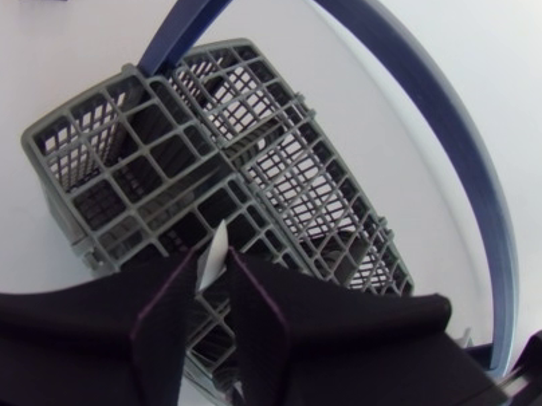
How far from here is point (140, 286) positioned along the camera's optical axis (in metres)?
0.059

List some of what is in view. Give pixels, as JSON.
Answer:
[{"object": "thin pale utensil handle", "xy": [218, 248]}]

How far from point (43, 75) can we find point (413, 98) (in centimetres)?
27.7

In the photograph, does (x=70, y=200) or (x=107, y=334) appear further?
(x=70, y=200)

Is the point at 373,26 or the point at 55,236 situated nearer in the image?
the point at 373,26

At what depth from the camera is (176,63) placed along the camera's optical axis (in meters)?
0.123

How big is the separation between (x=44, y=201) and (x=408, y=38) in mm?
235

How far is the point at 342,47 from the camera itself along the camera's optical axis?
505mm

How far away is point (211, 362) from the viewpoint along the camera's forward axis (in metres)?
0.106

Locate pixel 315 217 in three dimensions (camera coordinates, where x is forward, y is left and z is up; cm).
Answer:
(16.7, -2.5, -0.8)

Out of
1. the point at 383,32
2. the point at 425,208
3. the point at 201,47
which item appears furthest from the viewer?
the point at 425,208

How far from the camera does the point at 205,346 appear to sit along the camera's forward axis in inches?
4.41

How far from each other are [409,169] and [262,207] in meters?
0.454

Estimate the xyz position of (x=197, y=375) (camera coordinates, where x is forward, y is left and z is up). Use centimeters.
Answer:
(10.8, 2.6, -7.2)

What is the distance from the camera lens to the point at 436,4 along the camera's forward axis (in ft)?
1.244

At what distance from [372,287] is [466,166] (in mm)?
124

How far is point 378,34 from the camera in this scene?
0.214 ft

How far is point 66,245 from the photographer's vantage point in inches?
7.18
